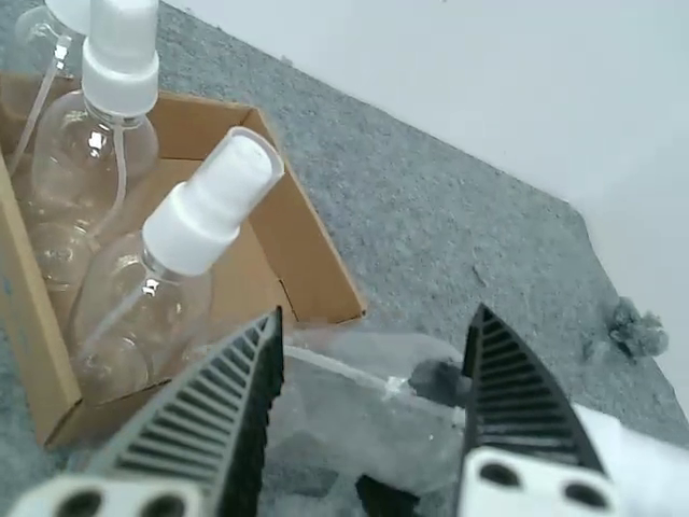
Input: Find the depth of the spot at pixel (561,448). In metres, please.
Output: 0.081
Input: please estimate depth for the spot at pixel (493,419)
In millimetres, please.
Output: 88
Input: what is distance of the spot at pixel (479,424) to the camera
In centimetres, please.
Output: 8.7
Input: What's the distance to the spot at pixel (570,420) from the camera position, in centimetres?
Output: 8.6
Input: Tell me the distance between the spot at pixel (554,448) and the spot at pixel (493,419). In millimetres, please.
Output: 11
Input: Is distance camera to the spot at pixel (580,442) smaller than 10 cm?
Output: yep
